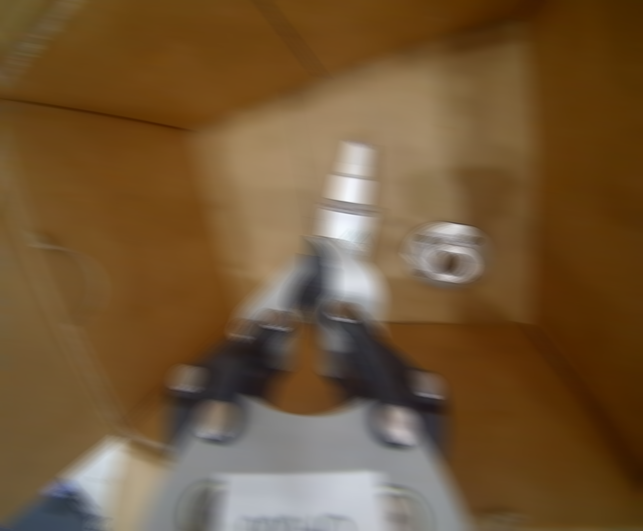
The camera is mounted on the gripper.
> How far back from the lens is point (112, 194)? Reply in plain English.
Point (112, 194) sits about 18 cm away.
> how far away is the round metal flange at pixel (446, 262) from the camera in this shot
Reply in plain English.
It's 19 cm away.
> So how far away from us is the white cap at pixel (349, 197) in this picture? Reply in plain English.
The depth is 18 cm.
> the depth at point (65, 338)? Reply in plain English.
Close to 15 cm.
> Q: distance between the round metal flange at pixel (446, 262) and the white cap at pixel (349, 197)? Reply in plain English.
The distance is about 10 cm.
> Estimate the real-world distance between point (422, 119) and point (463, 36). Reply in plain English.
That's roughly 6 cm.
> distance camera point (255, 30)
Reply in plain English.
I'd say 13 cm.
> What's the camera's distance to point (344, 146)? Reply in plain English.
Depth: 20 cm.
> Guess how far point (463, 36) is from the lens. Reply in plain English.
Estimated at 15 cm.
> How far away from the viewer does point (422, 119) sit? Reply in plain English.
17 cm from the camera.
